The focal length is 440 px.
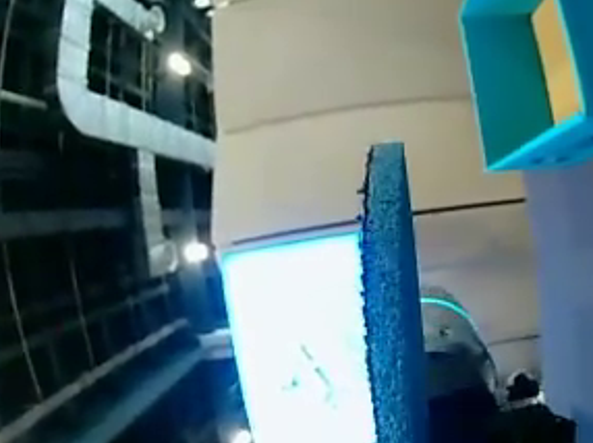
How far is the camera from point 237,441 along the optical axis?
6504 mm

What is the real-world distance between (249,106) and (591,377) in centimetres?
209.3

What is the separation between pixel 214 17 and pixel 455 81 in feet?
4.654

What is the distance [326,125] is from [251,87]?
0.482 meters

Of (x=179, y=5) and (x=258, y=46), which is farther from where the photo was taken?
(x=179, y=5)

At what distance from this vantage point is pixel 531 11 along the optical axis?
2.082ft

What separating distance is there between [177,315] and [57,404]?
8.747 ft

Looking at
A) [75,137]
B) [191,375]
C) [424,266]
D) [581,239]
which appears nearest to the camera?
[581,239]

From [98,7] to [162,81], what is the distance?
1.721m

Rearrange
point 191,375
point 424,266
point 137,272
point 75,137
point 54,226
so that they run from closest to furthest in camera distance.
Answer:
point 424,266 → point 54,226 → point 75,137 → point 137,272 → point 191,375

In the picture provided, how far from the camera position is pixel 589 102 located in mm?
306

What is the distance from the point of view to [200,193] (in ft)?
23.587

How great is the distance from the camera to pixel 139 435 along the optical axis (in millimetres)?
5007

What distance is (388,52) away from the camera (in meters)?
2.174

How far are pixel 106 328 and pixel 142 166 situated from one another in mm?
2218

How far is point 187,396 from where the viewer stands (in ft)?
19.946

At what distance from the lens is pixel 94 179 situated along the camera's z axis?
520.6 centimetres

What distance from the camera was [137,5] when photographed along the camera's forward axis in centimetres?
547.2

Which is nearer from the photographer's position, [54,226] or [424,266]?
[424,266]

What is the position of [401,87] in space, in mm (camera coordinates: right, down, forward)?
(506, -708, 2164)

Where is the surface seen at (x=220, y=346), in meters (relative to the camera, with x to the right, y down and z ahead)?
(-1.281, 1.948, 6.810)

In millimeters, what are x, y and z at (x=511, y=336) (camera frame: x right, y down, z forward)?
(1045, 556, 1902)

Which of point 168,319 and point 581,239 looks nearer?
point 581,239
